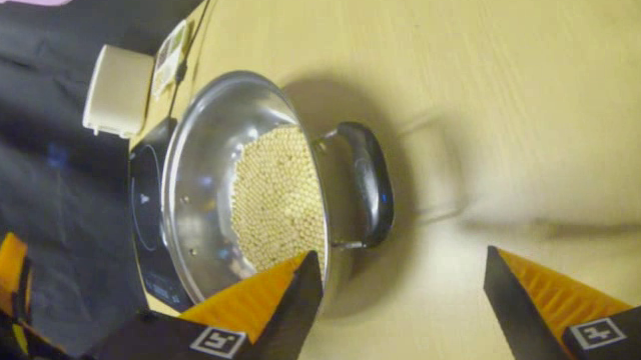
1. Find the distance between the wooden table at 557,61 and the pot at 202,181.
~38.1 centimetres
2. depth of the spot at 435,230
Close to 21.9 centimetres.
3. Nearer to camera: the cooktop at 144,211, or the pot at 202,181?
That's the pot.
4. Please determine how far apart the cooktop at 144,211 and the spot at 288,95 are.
Somewhere around 39.5 centimetres.
